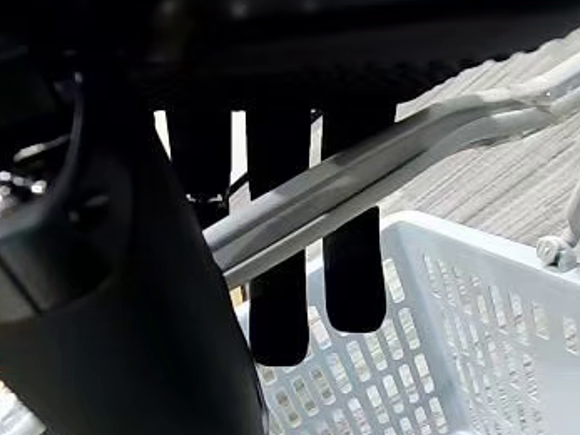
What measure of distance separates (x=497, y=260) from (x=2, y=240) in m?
0.255

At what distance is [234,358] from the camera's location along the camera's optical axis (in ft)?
0.242

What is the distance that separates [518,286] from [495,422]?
124 millimetres

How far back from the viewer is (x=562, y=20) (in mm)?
67

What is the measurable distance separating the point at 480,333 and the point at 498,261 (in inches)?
2.29

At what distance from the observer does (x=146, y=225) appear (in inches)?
2.22

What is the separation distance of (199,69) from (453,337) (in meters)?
0.306

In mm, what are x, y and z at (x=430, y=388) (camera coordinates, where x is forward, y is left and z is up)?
(357, -98, -121)

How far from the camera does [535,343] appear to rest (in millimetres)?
259

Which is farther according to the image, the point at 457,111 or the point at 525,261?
the point at 525,261

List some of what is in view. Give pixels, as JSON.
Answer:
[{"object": "basket handle", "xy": [493, 114]}]

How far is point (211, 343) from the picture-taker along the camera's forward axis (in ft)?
0.224

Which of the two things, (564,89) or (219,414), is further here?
(564,89)

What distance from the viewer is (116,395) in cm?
6.0

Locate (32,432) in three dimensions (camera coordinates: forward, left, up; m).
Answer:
(0.093, 0.051, -0.043)

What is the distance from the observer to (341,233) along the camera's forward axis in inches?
5.04

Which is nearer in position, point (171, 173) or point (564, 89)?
point (171, 173)

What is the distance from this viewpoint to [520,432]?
0.307 metres
